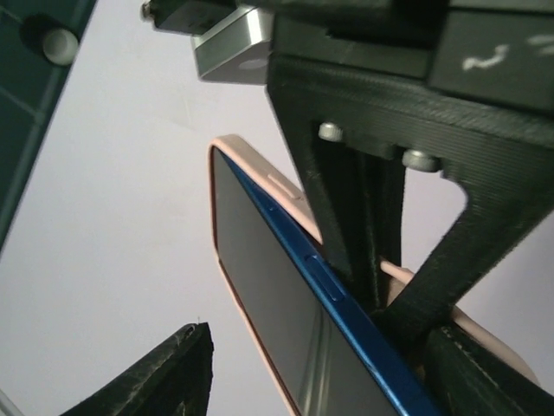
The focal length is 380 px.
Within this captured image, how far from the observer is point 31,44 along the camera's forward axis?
1.475 meters

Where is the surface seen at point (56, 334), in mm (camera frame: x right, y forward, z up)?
(-353, 632, -203)

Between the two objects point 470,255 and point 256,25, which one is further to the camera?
point 256,25

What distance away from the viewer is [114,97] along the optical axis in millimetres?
570

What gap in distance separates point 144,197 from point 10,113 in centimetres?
150.1

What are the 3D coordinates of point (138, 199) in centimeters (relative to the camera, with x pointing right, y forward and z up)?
(-19.6, 55.5, 1.2)

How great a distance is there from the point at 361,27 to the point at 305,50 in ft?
0.055

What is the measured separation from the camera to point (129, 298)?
567 millimetres

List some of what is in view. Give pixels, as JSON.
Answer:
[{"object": "slim blue-edged phone", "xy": [274, 295]}]

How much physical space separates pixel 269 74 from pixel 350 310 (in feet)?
0.199

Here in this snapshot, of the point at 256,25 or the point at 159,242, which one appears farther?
the point at 159,242

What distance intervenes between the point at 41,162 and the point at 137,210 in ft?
0.701

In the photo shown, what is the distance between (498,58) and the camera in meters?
0.040

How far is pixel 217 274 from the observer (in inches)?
19.84

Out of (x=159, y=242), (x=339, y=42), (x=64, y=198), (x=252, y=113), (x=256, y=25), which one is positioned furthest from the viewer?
(x=64, y=198)

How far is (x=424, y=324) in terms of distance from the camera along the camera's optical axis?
0.273 feet

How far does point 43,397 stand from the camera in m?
0.651

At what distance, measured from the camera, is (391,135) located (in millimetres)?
65
